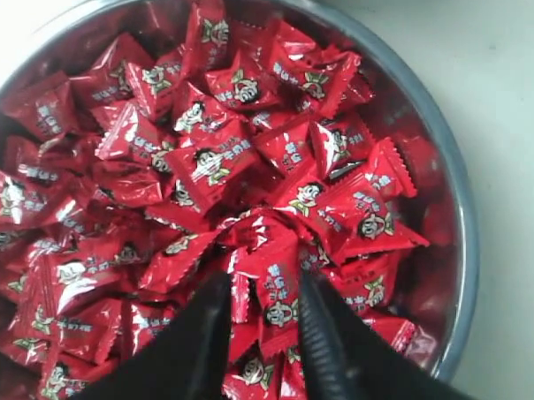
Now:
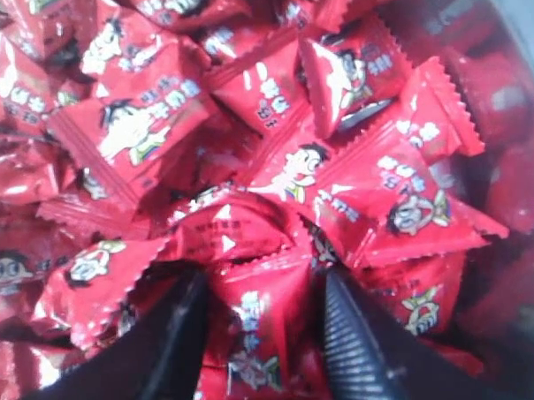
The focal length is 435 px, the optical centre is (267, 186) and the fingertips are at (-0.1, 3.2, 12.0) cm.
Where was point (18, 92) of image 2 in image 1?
[139, 139]
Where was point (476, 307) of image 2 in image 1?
[414, 296]
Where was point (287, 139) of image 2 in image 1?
[299, 179]
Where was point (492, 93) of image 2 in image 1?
[420, 161]
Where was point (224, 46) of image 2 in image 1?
[264, 121]
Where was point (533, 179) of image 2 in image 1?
[444, 214]
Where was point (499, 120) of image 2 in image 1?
[424, 177]
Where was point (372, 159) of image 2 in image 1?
[350, 193]
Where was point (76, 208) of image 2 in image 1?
[168, 211]
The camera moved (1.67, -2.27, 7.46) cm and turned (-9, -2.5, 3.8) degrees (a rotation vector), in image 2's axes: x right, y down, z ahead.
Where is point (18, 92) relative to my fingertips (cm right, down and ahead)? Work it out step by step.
In image 1: (139, 139)
Lens distortion: small
Without the rotation = (139, 139) rotated by (9, 2.5, -3.8) degrees = (151, 77)
Parallax in x = 151 − 18 = 133 px
Pixels from centre = 151 − 267 = -116 px
Depth = (focal length × move right − pixels from centre × move ahead) / parallax = (435 × 1.67 − (-116) × 7.46) / 133 = (726.45 − (-865.36)) / 133 = 1591.81 / 133 = 12.0 cm
Right of the camera = (x − centre x) × depth / focal length = (18 − 267) × 12.0 / 435 = -6.9 cm
Down from the camera = (y − centre y) × depth / focal length = (92 − 186) × 12.0 / 435 = -2.6 cm
Offset = (right, down, depth) − fingertips = (-6.9, -2.6, 12.0) − (-0.1, 3.2, 12.0) = (-6.8, -5.8, 0.0) cm
Would the fingertips close on that exact spot? no
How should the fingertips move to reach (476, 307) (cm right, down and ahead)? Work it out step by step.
In image 1: (414, 296)
Lens distortion: small
Without the rotation = (414, 296) rotated by (9, 2.5, -3.8) degrees = (436, 216)
Parallax in y = 216 − 307 = -91 px
Pixels from centre = 216 − 186 = 30 px
Depth = (focal length × move down − pixels from centre × move ahead) / parallax = (435 × (-2.27) − 30 × 7.46) / (-91) = (-987.45 − 223.8) / (-91) = -1211.25 / (-91) = 13.3 cm
Right of the camera = (x − centre x) × depth / focal length = (476 − 267) × 13.3 / 435 = 6.4 cm
Down from the camera = (y − centre y) × depth / focal length = (307 − 186) × 13.3 / 435 = 3.7 cm
Offset = (right, down, depth) − fingertips = (6.4, 3.7, 13.3) − (-0.1, 3.2, 12.0) = (6.5, 0.5, 1.3) cm
Would the fingertips close on that exact spot? no
